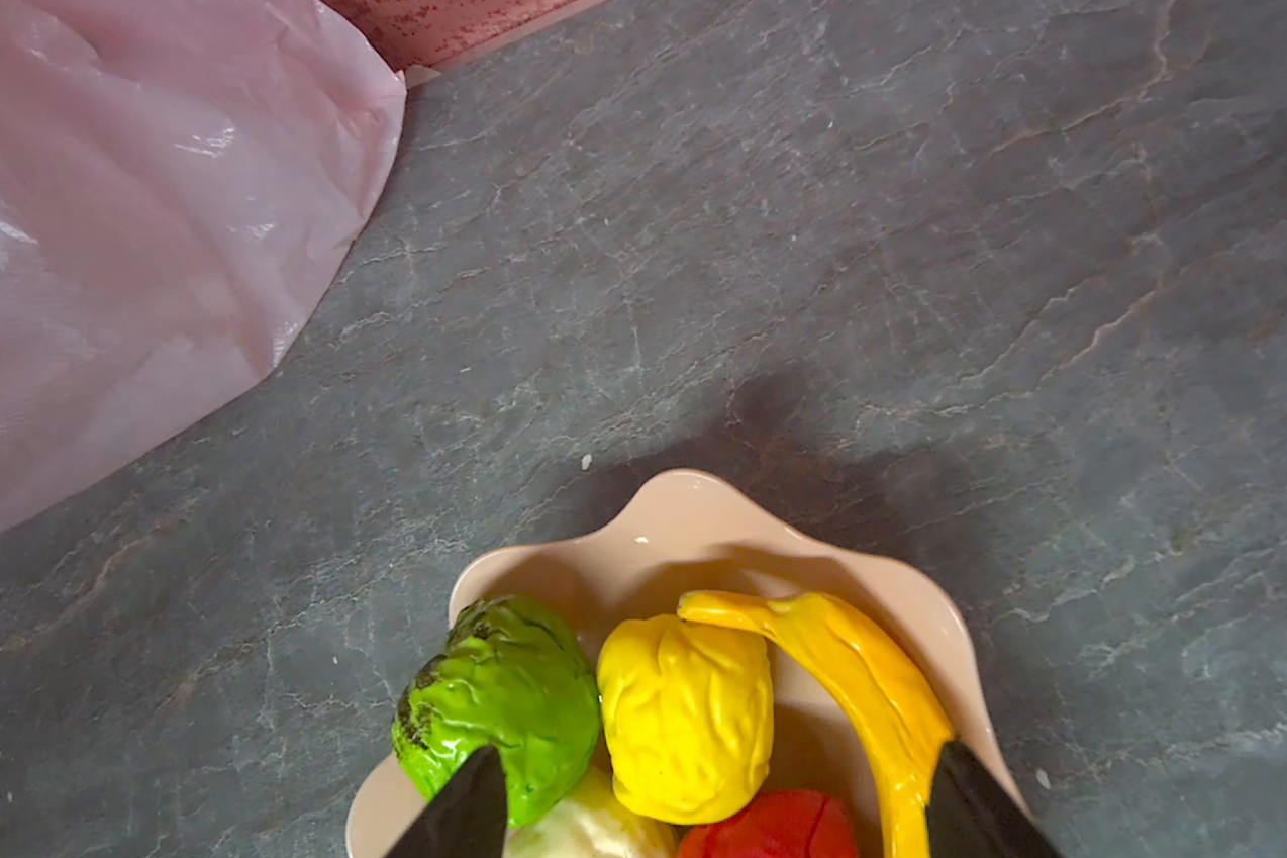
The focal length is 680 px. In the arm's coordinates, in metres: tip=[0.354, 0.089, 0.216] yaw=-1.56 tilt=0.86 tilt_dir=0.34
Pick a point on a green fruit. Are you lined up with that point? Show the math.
Green fruit: at (507, 689)
Going straight down, the gripper lands at: (852, 714)
Gap right in the picture ≈ -0.106 m
Gap up in the picture ≈ 0.007 m
Picture right, in the arm's axes = (cos(yaw), sin(yaw)) = (cos(-1.56), sin(-1.56)) = (0.011, -1.000)
Picture up, in the arm's axes = (-sin(yaw), cos(yaw)) = (1.000, 0.011)
Move = gap right × picture right + gap up × picture up = -0.106 × (0.011, -1.000) + 0.007 × (1.000, 0.011) = (0.006, 0.106) m
New position = tip + move = (0.354, 0.089) + (0.006, 0.106) = (0.360, 0.195) m
Length of the move = √(0.006² + 0.106²) = 0.106 m
Lined up (within 0.02 m)? 0.106 ≥ 0.02, so no
